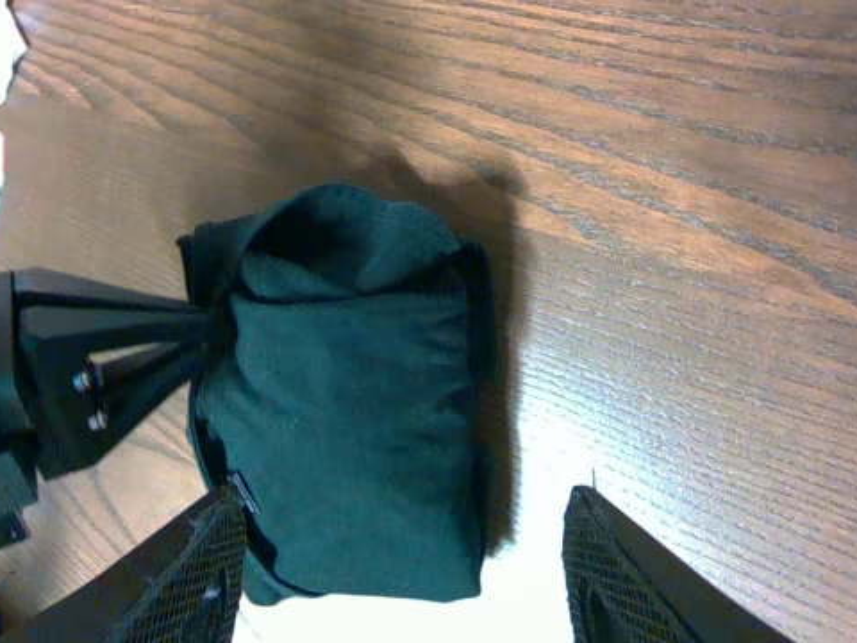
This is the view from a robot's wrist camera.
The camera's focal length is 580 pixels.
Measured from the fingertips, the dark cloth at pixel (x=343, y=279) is 141 mm away.
